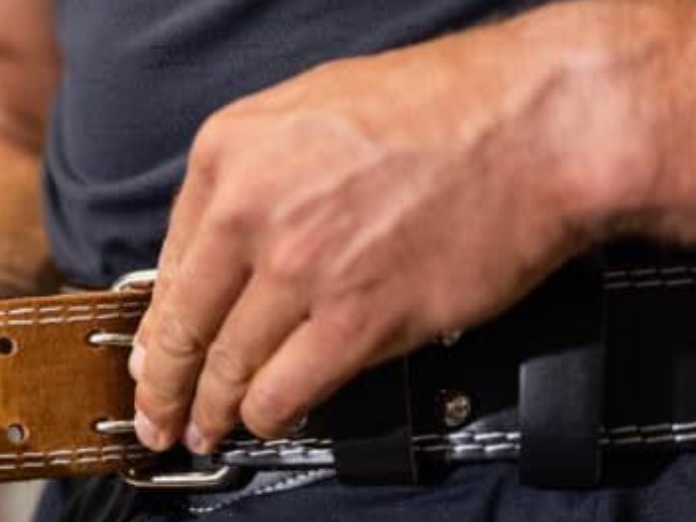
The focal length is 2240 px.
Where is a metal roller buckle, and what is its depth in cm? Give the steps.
Position in the image: (127, 428)
Opposite edges: (111, 287), (188, 491)
Size in pixels = √((188 - 111)² + (491 - 287)²) = 218 px
Physical size ≈ 7.8 cm
Distance from the camera = focal length · physical size / size in pixels = 2240 · 7.8 / 218 = 80.1 cm
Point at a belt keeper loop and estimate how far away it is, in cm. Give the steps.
Position in the image: (564, 382)
Opposite edges: (554, 487), (578, 260)
Size in pixels = √((578 - 554)² + (487 - 260)²) = 228 px
Physical size ≈ 7.5 cm
Distance from the camera = focal length · physical size / size in pixels = 2240 · 7.5 / 228 = 73.7 cm
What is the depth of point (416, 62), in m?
0.69
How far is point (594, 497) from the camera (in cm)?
74.7
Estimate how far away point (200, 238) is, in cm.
70.9
